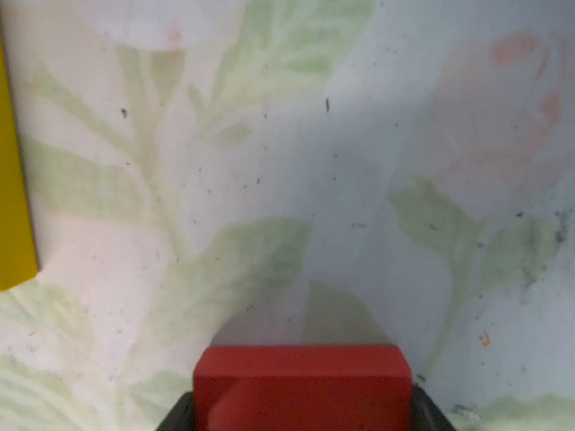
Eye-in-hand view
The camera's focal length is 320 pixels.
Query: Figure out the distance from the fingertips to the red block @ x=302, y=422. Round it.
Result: 0.01 m
